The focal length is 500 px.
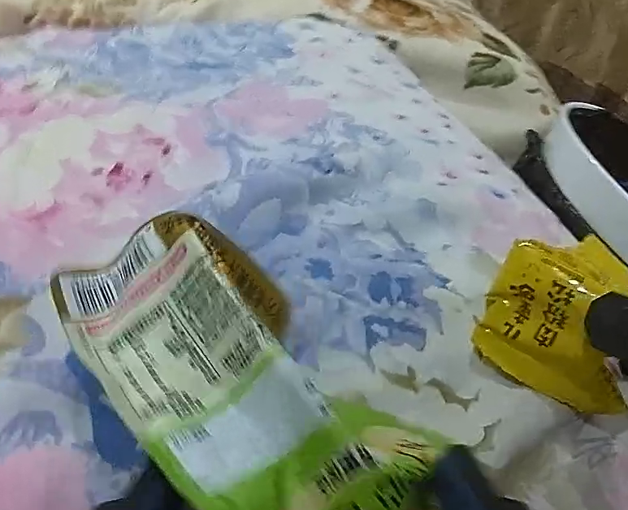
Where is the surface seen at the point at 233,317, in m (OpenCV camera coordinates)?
(-0.016, 0.012, 0.099)

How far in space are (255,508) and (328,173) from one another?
165 millimetres

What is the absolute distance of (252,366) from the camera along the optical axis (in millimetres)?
97

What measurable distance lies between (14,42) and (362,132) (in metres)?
0.29

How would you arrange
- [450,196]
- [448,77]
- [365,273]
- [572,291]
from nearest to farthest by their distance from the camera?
[572,291], [365,273], [450,196], [448,77]

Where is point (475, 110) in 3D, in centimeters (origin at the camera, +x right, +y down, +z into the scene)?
(16.2, -14.9, 47.6)

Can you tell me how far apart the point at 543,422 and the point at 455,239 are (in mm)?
98

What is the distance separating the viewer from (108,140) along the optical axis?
0.778 feet

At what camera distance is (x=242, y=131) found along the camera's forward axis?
0.26m

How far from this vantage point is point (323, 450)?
0.09m

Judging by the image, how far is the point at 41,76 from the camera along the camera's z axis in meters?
0.28

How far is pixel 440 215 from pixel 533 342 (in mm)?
90

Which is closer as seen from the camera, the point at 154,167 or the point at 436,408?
the point at 436,408

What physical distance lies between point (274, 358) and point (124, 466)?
0.202 feet

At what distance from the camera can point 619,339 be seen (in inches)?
4.94

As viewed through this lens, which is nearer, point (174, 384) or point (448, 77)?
point (174, 384)

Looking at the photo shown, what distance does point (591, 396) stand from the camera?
0.513 ft

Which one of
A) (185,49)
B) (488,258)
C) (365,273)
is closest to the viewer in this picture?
(365,273)

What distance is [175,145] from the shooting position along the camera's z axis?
0.24 metres

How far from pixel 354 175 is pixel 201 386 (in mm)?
162

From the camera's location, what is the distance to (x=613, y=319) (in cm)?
12.8

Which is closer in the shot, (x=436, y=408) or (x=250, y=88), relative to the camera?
(x=436, y=408)

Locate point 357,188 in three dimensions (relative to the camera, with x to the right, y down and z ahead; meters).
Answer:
(0.021, -0.032, 0.237)
